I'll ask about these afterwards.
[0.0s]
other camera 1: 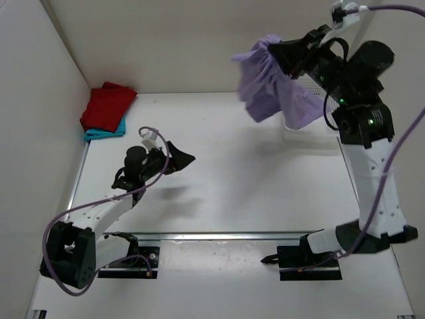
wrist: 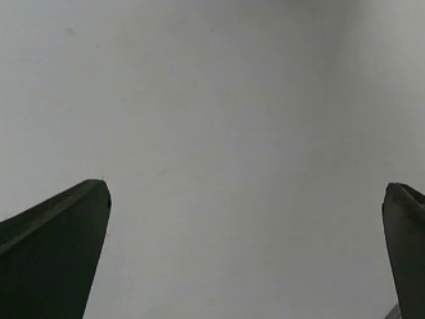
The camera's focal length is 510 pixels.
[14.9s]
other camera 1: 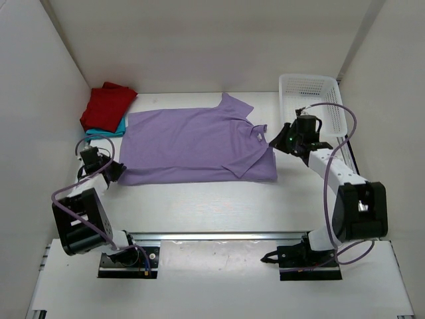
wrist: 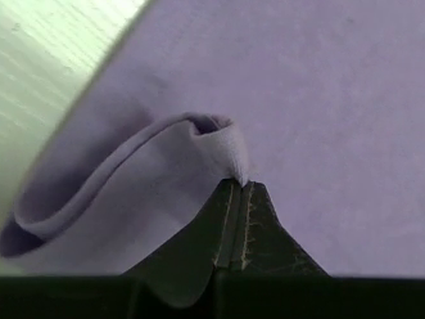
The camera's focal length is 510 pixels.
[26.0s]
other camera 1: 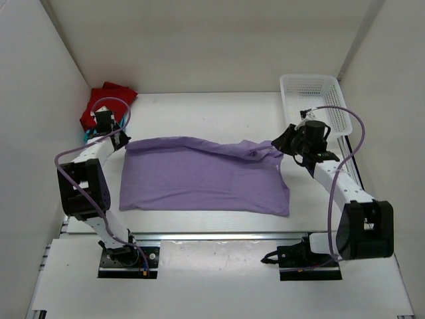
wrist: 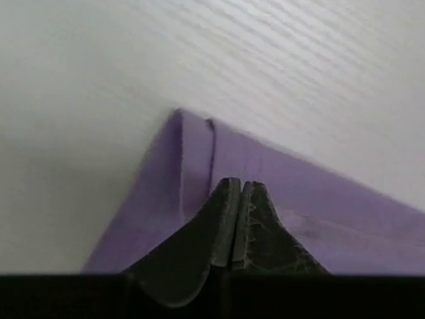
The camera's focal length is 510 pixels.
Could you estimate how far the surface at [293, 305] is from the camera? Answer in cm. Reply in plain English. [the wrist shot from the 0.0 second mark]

I'd estimate 39 centimetres.

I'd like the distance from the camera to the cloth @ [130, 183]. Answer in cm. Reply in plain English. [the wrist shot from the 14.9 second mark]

About 17 centimetres from the camera.

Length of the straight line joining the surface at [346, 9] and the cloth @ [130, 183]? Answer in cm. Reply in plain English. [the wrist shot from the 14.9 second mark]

11 centimetres

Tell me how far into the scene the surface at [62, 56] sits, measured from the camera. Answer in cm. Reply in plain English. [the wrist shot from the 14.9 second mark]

That's 15 centimetres.

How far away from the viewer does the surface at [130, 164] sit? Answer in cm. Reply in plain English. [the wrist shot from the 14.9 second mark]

Around 17 centimetres.

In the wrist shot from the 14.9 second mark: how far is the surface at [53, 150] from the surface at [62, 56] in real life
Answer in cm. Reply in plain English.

About 3 centimetres, straight-line.

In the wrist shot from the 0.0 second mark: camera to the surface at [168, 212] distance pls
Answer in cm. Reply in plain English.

Its depth is about 32 centimetres.

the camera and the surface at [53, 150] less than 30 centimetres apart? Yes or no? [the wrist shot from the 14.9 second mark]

Yes.

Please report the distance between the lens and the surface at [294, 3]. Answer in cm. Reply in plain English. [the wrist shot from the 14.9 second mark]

About 18 centimetres from the camera.

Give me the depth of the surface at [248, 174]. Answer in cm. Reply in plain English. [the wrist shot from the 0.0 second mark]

That's 38 centimetres.

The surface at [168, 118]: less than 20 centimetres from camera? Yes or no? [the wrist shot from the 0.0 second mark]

No.

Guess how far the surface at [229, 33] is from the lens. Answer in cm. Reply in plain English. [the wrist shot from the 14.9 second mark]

Its depth is about 17 centimetres.

